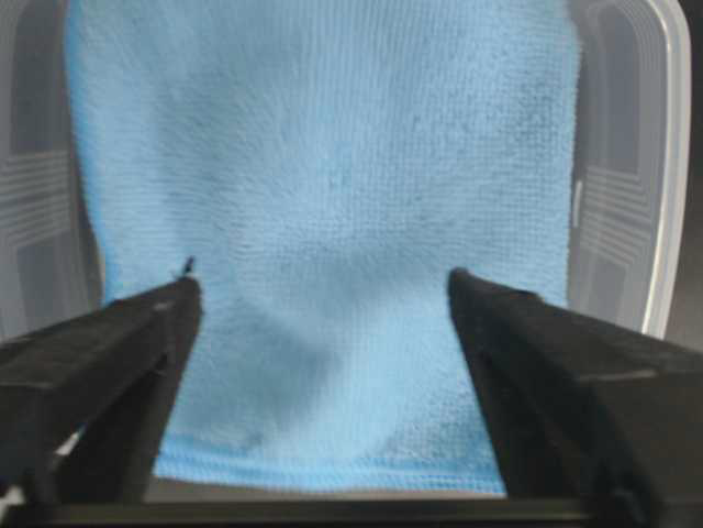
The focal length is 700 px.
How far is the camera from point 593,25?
0.209 metres

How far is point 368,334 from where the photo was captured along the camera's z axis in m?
0.222

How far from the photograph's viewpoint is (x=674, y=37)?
18.2cm

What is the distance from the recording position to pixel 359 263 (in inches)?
8.61

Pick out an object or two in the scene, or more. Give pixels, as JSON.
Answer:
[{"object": "blue towel", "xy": [328, 220]}]

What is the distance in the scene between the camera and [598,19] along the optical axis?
20.7 cm

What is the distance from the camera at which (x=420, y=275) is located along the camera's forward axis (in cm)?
21.9

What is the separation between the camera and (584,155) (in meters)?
0.228
